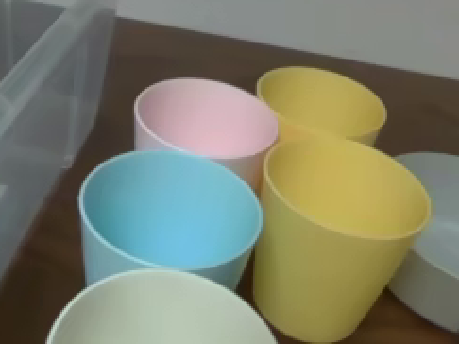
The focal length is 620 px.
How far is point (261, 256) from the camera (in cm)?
29.7
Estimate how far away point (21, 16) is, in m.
0.433
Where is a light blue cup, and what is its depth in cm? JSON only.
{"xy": [170, 208], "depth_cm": 29.6}
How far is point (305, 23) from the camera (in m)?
0.599
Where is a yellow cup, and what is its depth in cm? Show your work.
Position in the image: (342, 197)
Edge pixels: (332, 341), (351, 143)
Size in the image = √((351 - 332)² + (341 - 143)²) = 199 px
Real size ≈ 9.8 cm
Distance = focal length · real size / size in the image = 620 · 9.8 / 199 = 30.5 cm
